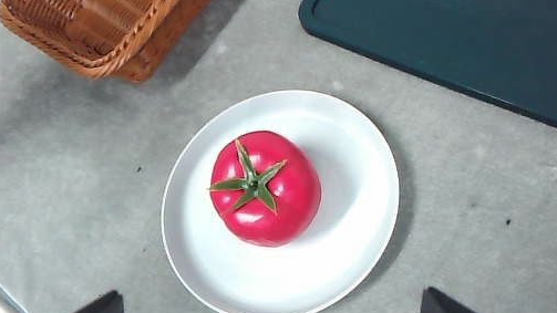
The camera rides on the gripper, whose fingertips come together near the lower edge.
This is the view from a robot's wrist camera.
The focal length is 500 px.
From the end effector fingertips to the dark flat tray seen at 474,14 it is 35.8 cm.
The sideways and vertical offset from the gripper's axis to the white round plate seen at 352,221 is 5.8 cm to the right and 8.4 cm down.
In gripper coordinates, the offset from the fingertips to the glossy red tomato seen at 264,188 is 0.6 cm to the left, 4.7 cm down and 19.7 cm forward.
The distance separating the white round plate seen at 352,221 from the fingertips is 24.7 cm.
